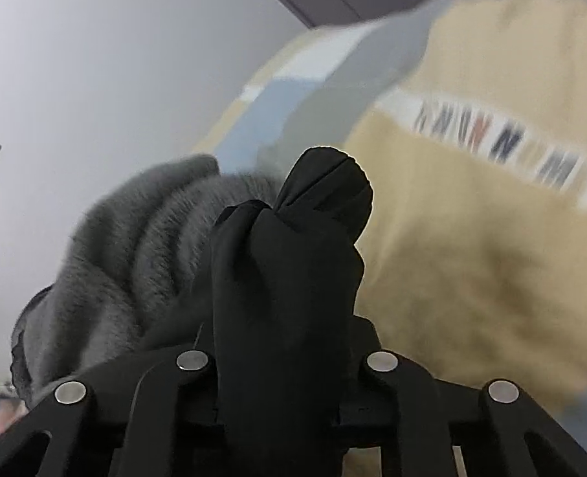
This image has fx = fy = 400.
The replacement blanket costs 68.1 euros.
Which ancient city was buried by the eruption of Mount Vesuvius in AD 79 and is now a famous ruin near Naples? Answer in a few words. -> Pompeii
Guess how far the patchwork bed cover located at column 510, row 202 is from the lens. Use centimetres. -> 19.7
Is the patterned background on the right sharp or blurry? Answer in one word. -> Blurry
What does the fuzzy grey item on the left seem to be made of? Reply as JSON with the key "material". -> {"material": "fabric"}
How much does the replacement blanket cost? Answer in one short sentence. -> The replacement blanket costs 68.1 euros.
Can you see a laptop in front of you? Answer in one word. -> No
